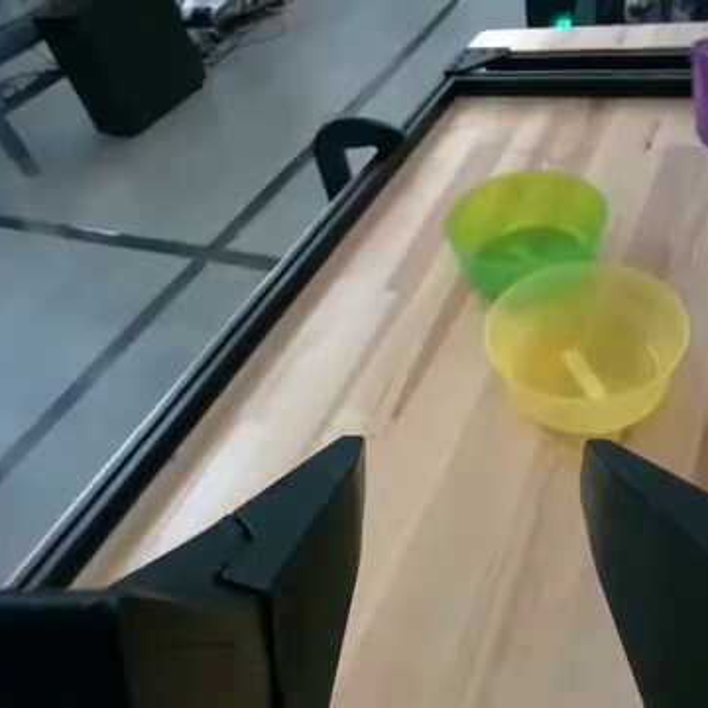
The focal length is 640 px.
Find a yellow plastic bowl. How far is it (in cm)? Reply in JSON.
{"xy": [587, 325], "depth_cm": 42.7}
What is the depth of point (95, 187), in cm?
275.7
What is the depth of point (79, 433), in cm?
173.1
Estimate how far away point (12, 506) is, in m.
1.606
